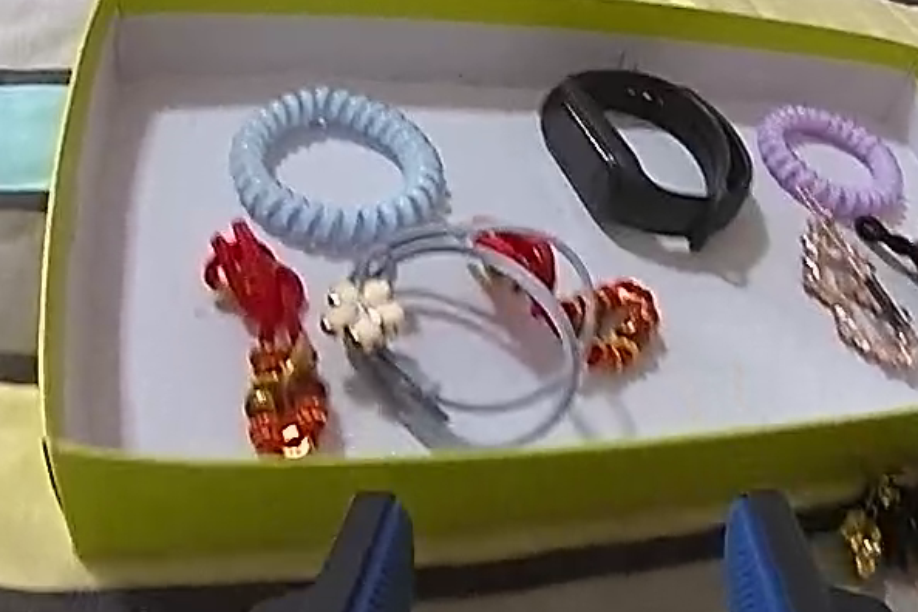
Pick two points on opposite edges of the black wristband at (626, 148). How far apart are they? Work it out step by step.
Actual size ≈ 6.1 cm
Endpoints: (541, 124), (750, 184)
Size in the image = √((750 − 541)² + (184 − 124)²) = 217 px
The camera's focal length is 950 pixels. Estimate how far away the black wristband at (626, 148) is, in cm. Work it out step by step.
Depth = focal length × actual size / size in the image = 950 × 6.1 / 217 = 26.7 cm
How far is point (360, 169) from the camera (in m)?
0.24
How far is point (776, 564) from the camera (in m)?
0.10
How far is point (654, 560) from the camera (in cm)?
18.9
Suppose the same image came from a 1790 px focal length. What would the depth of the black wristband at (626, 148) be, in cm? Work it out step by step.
Depth = focal length × actual size / size in the image = 1790 × 6.1 / 217 = 50.3 cm
